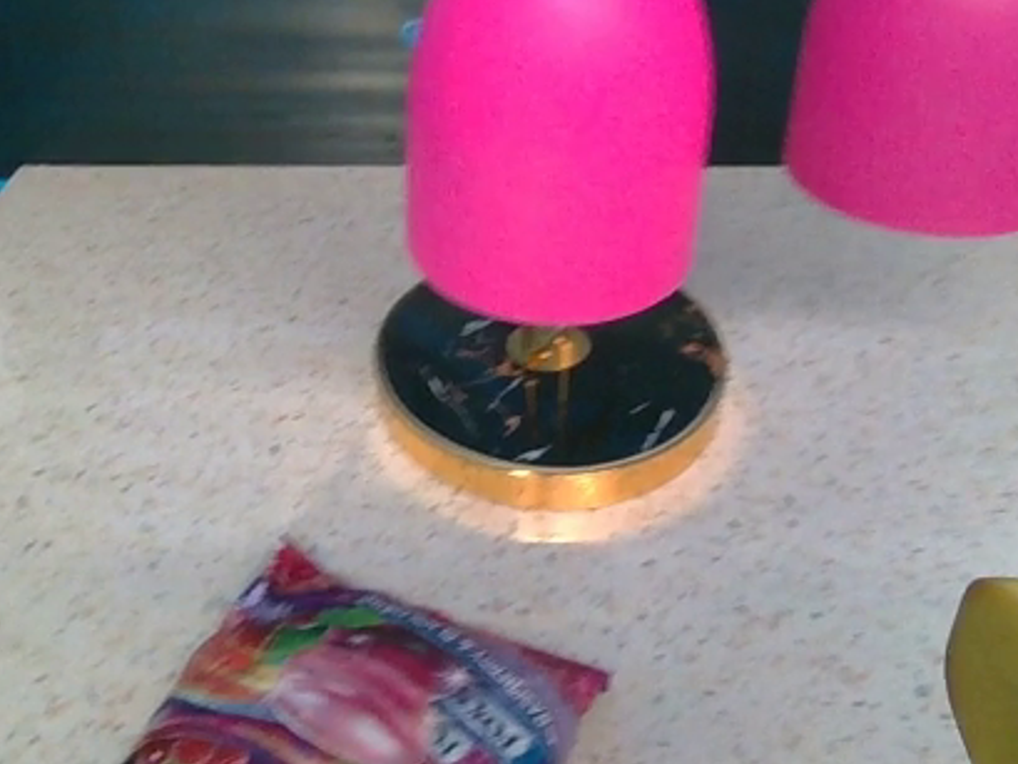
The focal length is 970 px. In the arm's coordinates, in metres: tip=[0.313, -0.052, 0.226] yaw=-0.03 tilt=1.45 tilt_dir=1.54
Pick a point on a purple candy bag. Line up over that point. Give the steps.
Purple candy bag: pixel (337, 720)
Where the gripper would land: below the image
Gap right in the image ≈ -0.038 m
Gap up in the image ≈ 0.100 m
Image right, in the arm's axes = (cos(yaw), sin(yaw)) = (cos(-0.03), sin(-0.03)) = (1.000, -0.030)
Image up, in the arm's axes = (-sin(yaw), cos(yaw)) = (0.030, 1.000)
Move = gap right × image right + gap up × image up = -0.038 × (1.000, -0.030) + 0.100 × (0.030, 1.000) = (-0.035, 0.101) m
Target = tip + move = (0.313, -0.052) + (-0.035, 0.101) = (0.278, 0.049) m
Length of the move = √((-0.035)² + 0.101²) = 0.107 m
Already lined up (within 0.02 m)? 0.107 ≥ 0.02, so no
